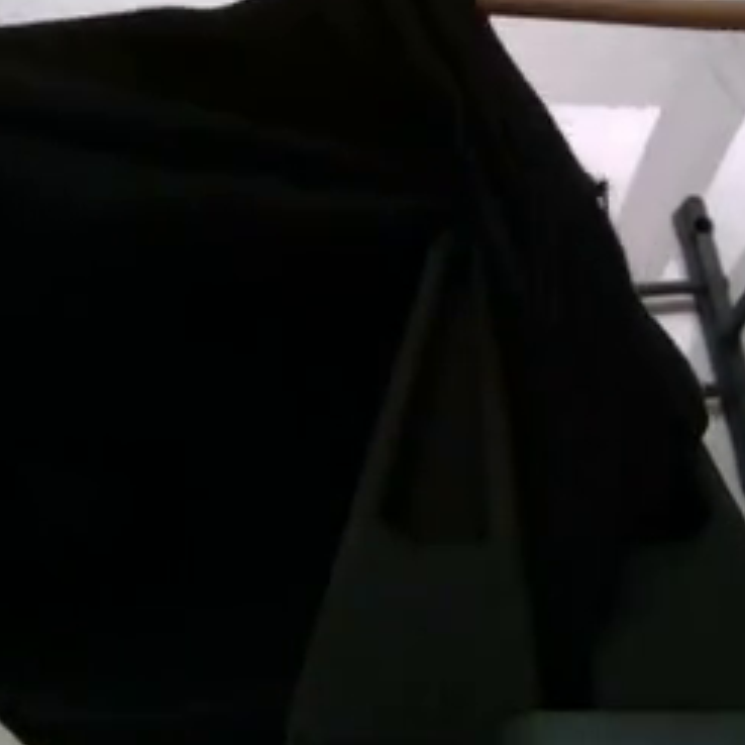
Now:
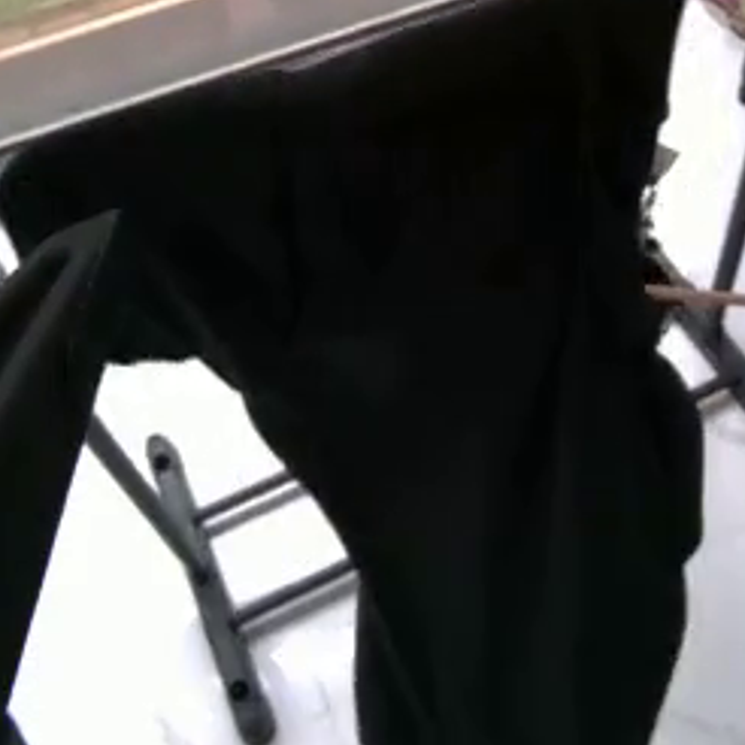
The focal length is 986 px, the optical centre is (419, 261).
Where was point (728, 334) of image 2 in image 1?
[742, 346]
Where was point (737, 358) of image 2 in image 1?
[742, 374]
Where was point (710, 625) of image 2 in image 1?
hidden
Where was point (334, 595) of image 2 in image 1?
hidden
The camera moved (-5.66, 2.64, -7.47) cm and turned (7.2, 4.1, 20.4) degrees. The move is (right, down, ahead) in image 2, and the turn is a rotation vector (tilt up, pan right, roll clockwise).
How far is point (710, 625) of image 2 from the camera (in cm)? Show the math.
Match in image 1: hidden, so can't triangulate
Depth by eye ≈ 106.8 cm
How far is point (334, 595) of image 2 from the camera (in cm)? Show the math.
Match in image 1: hidden, so can't triangulate
Depth by eye ≈ 109.8 cm
